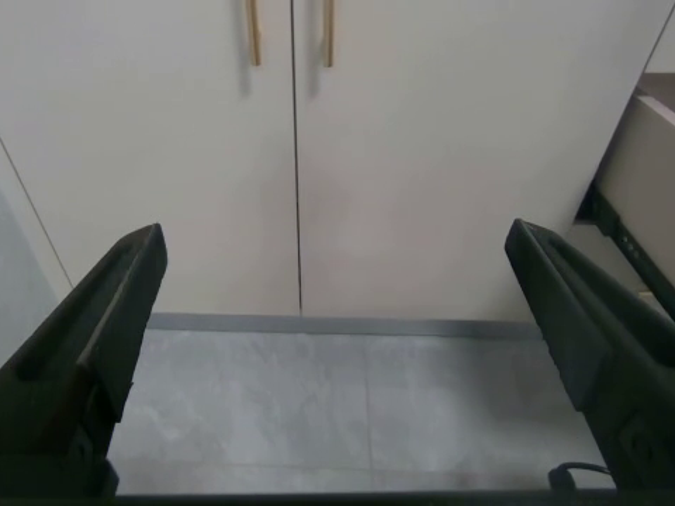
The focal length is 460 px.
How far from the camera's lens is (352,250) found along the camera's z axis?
27.75 inches

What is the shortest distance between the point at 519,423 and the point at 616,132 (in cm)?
49.1

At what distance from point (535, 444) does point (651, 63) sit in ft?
1.92

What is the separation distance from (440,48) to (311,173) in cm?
21.3

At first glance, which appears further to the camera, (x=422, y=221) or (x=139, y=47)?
(x=422, y=221)

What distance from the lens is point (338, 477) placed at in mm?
717

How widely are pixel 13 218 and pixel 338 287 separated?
1.637 feet

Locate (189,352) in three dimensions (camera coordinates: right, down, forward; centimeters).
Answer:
(-29.2, 19.4, 87.4)

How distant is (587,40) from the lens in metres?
0.50

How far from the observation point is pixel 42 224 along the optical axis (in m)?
0.64

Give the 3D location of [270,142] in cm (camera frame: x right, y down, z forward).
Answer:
(-8.5, -13.9, 56.8)

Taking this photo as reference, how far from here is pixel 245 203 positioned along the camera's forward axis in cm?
63.3

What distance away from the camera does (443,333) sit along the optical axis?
924mm

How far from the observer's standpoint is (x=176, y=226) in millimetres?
656

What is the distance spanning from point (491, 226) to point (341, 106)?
295 mm

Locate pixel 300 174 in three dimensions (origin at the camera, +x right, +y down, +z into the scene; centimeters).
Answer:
(-5.0, -10.4, 60.4)

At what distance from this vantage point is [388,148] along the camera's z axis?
1.912 ft

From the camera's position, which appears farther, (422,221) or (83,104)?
(422,221)

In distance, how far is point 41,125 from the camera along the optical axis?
53.4 centimetres

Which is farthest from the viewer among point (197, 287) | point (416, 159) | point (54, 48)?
point (197, 287)

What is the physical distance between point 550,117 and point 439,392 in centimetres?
49.9

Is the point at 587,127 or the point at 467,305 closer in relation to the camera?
the point at 587,127

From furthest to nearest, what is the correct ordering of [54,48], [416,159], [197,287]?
[197,287]
[416,159]
[54,48]
